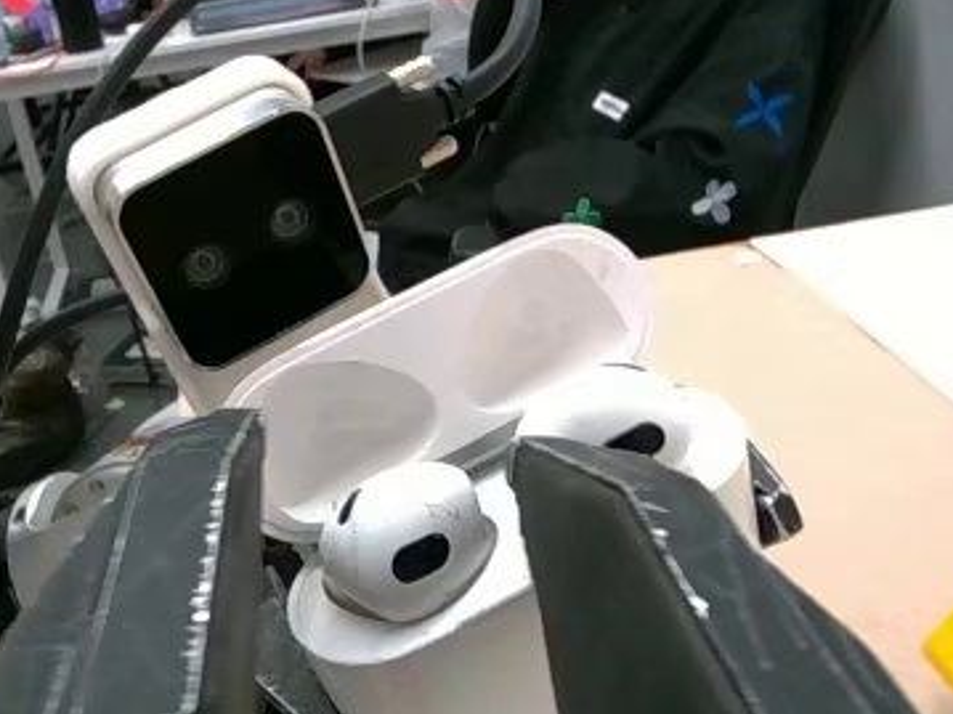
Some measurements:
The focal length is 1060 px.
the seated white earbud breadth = 2 centimetres
